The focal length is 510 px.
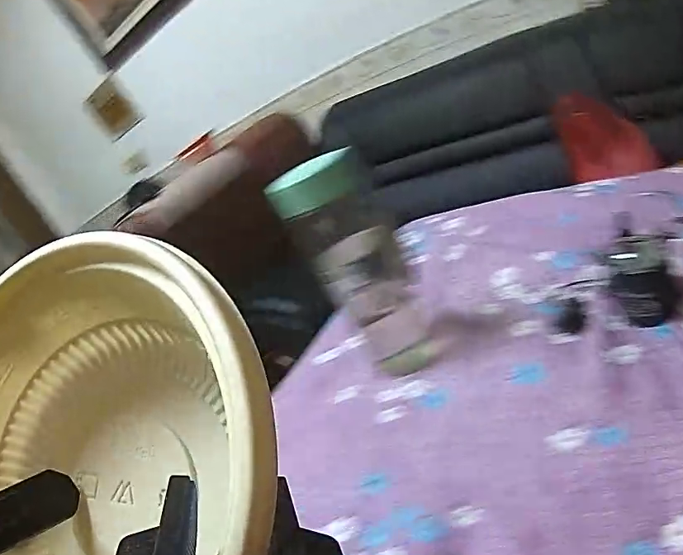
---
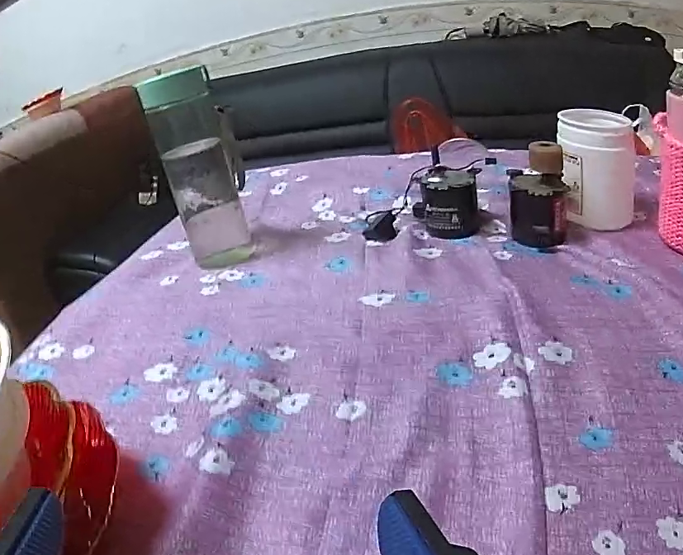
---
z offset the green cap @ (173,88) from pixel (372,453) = 16.5 cm
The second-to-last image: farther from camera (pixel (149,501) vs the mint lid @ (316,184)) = the mint lid @ (316,184)
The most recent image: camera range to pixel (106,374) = 37.6 cm
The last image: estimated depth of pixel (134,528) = 23.1 cm
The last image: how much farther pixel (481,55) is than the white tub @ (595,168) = 97.6 cm
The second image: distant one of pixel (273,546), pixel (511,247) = pixel (511,247)
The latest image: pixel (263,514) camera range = 24.4 cm
